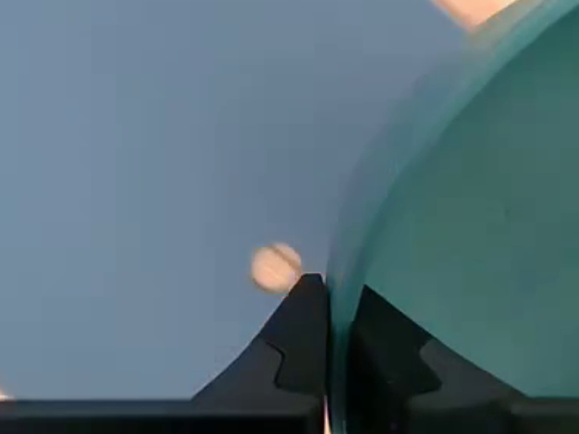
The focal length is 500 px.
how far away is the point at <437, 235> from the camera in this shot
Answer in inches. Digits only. 4.8
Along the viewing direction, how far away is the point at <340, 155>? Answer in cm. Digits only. 23.6
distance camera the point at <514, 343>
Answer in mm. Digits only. 134
